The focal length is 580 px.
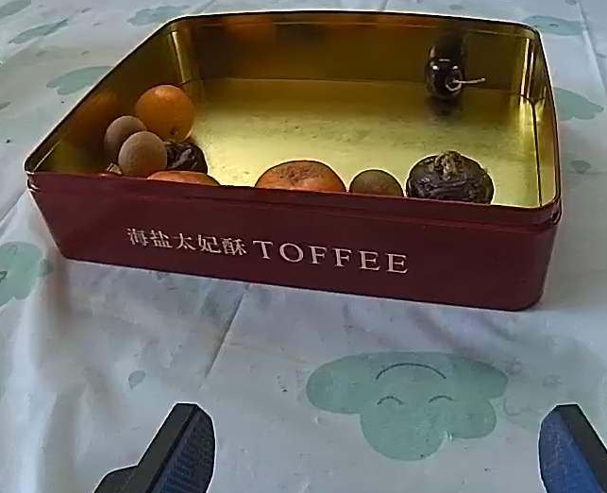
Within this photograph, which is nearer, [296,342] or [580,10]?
[296,342]

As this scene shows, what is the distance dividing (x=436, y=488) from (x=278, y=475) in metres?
0.052

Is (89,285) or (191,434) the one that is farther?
(89,285)

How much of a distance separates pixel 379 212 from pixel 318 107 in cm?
16.2

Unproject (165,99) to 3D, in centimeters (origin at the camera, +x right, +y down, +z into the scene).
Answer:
(-7.8, -8.1, 31.1)

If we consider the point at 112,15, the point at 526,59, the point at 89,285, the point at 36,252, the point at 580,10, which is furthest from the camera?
the point at 112,15

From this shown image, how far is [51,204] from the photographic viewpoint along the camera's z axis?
25.3 centimetres

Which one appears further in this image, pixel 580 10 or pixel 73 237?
pixel 580 10

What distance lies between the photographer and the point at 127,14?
53.7 centimetres

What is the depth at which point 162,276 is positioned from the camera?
0.850ft

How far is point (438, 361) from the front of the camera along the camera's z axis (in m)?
0.208

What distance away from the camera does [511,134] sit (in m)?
0.308

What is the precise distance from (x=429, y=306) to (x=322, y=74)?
0.199 metres

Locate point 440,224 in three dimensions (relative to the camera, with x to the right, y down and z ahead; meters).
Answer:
(0.048, -0.008, 0.200)

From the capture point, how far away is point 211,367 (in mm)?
219

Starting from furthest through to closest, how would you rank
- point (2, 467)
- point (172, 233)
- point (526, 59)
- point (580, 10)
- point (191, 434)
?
point (580, 10), point (526, 59), point (172, 233), point (2, 467), point (191, 434)

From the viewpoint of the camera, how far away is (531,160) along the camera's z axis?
11.40 inches

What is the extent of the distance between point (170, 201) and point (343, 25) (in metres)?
0.181

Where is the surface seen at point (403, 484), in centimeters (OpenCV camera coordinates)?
(3.1, 7.7, 17.5)

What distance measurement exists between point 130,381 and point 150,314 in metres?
0.035

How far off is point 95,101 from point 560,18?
0.370 metres

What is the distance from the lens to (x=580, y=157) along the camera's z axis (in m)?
0.288

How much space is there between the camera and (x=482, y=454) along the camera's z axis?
0.178m
